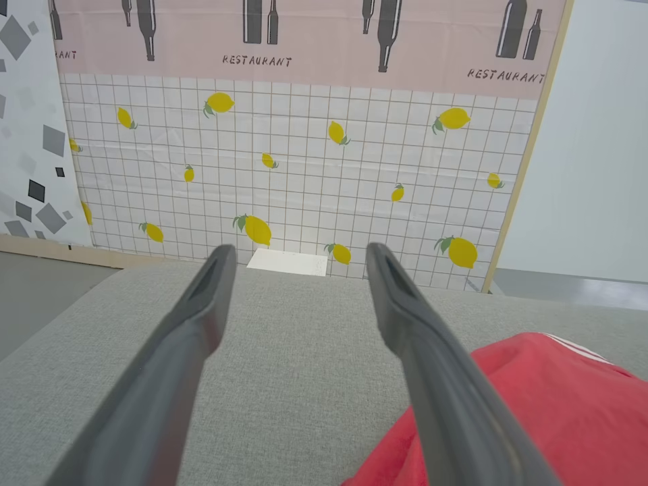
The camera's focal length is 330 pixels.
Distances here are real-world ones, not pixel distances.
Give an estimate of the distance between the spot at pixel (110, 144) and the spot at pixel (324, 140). That's roughly 61.6 centimeters.
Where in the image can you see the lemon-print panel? (295, 156)
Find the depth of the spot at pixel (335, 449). It's about 23.8 centimeters away.
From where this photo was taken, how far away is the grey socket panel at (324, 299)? I don't see a grey socket panel.
